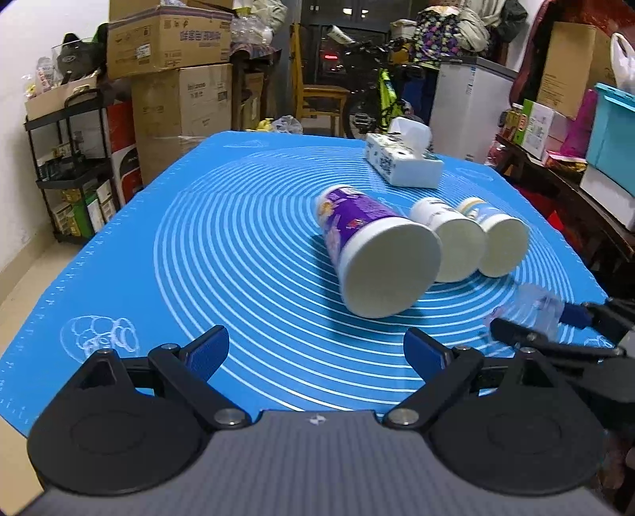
<question>camera to point (335, 65) distance pls
Use m.</question>
<answer>2.565</answer>
<question>Given point (176, 48) and point (297, 257), return the one closer to the camera.</question>
<answer>point (297, 257)</answer>
<question>Depth estimate for point (122, 71), please. Use m.</question>
<answer>0.661</answer>
